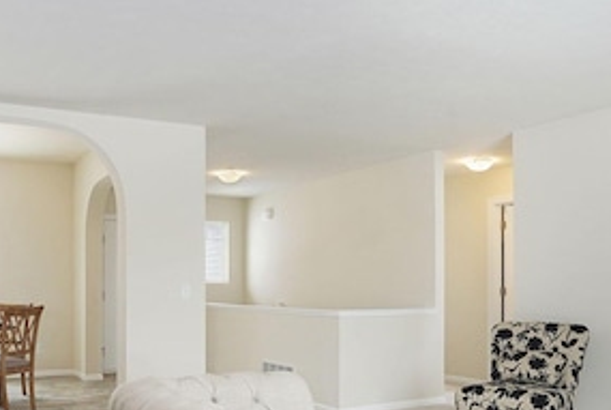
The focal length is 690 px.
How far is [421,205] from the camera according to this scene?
22.5 ft

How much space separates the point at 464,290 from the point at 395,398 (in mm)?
2213

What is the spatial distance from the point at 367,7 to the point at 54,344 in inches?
250

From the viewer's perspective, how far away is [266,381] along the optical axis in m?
3.01

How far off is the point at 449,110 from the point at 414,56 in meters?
1.30

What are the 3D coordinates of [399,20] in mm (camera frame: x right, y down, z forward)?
(438, -871, 3519)

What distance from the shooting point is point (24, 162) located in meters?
8.15

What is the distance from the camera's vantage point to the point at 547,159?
5.67 m

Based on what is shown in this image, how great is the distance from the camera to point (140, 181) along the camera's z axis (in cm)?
540

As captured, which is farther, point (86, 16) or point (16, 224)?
point (16, 224)

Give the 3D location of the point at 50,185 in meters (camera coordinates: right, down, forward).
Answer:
(-3.16, -0.23, 8.33)

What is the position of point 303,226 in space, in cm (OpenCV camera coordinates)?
(-5, 29, 878)

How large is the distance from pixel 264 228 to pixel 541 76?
18.5 ft

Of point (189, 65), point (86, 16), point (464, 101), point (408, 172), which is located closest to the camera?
point (86, 16)

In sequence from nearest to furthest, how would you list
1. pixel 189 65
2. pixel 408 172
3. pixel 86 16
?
pixel 86 16 → pixel 189 65 → pixel 408 172

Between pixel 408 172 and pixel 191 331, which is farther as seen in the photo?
pixel 408 172

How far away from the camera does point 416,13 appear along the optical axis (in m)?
3.45

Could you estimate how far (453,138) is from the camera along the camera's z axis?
245 inches

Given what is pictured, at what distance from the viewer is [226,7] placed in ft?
10.8

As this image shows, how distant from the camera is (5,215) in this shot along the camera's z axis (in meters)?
7.99

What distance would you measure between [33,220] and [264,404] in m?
6.18

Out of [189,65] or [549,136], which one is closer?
[189,65]

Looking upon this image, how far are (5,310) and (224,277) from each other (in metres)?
4.55
